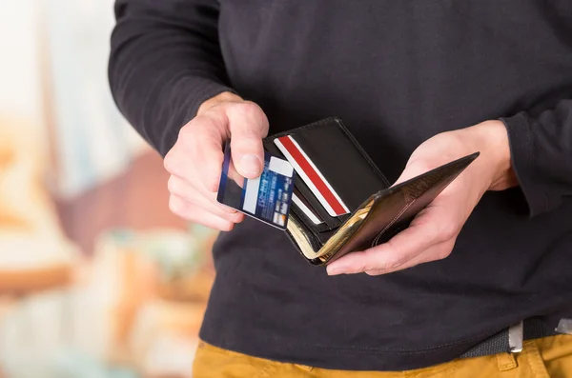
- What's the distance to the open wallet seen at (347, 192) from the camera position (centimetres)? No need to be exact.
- It's about 107 centimeters away.
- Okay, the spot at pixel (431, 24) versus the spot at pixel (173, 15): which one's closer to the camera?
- The spot at pixel (431, 24) is closer.
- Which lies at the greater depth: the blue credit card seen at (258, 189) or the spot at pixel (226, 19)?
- The spot at pixel (226, 19) is the farther one.
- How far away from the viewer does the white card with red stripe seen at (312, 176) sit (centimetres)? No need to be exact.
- Somewhere near 107 centimeters.
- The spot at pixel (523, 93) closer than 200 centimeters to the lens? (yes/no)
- Yes.
